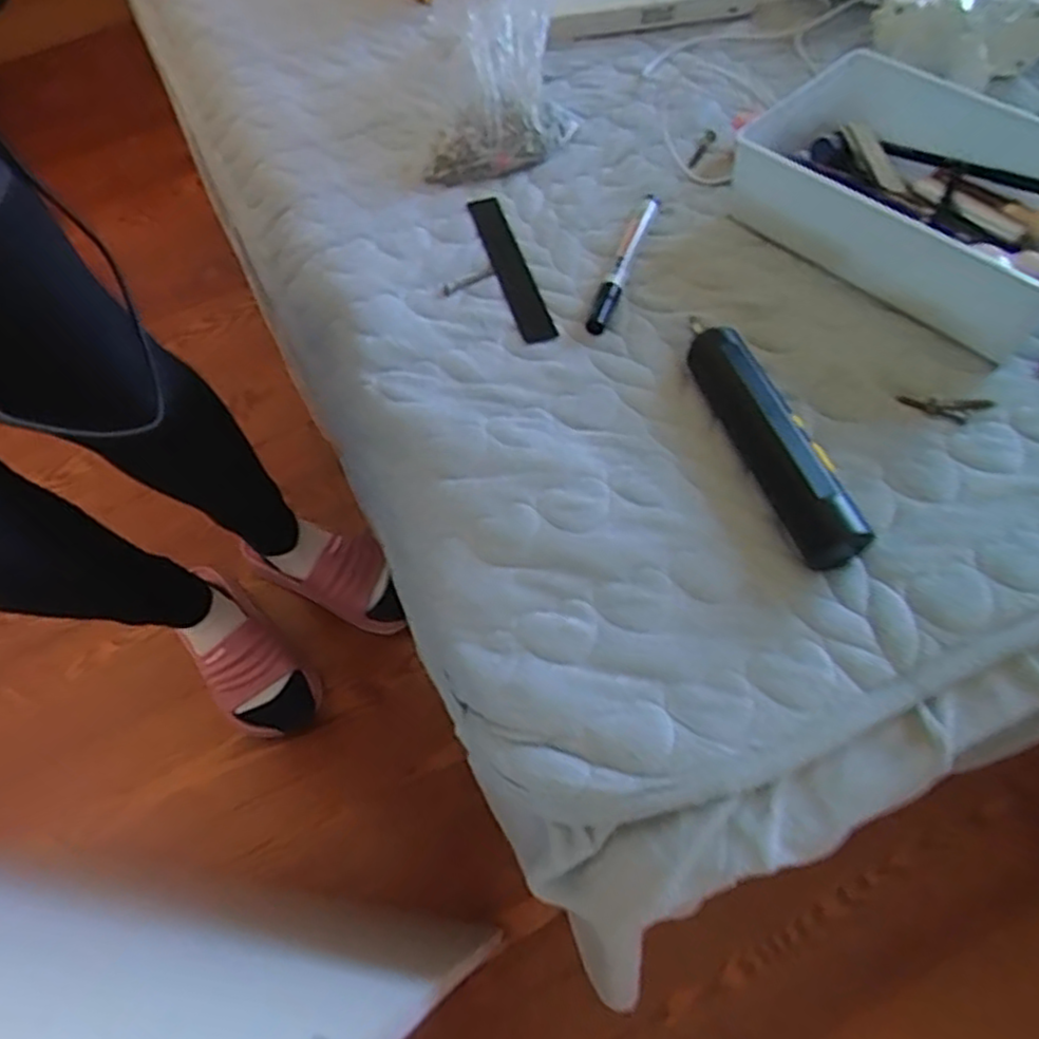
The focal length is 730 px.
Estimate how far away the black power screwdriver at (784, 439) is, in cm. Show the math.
Opposite edges: (699, 325), (847, 564)
Real span across the view ≈ 16.2 cm
Apparent span = √((847 − 699)² + (564 − 325)²) = 281 px
Distance = focal length × real span / apparent span = 730 × 16.2 / 281 = 42.1 cm
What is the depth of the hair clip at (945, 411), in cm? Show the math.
Opposite edges: (896, 400), (995, 405)
Real span across the view ≈ 5.9 cm
Apparent span = √((995 − 896)² + (405 − 400)²) = 99 px
Distance = focal length × real span / apparent span = 730 × 5.9 / 99 = 43.5 cm
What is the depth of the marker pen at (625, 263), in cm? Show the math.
Opposite edges: (651, 194), (591, 335)
Real span across the view ≈ 10.6 cm
Apparent span = √((651 − 591)² + (335 − 194)²) = 153 px
Distance = focal length × real span / apparent span = 730 × 10.6 / 153 = 50.6 cm
